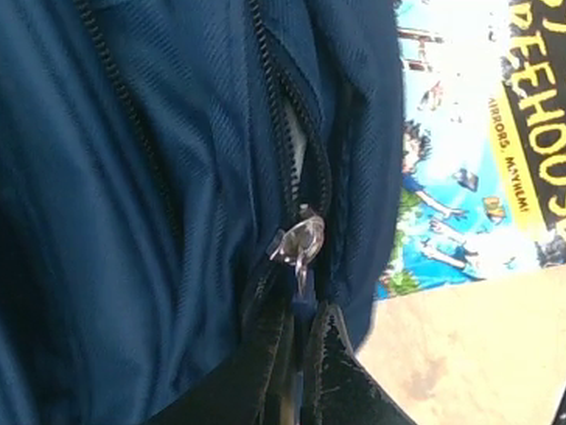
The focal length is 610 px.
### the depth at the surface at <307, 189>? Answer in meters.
0.140

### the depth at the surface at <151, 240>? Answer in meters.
0.134

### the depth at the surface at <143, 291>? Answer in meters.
0.134

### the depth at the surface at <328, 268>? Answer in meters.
0.146

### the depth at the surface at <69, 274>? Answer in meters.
0.132

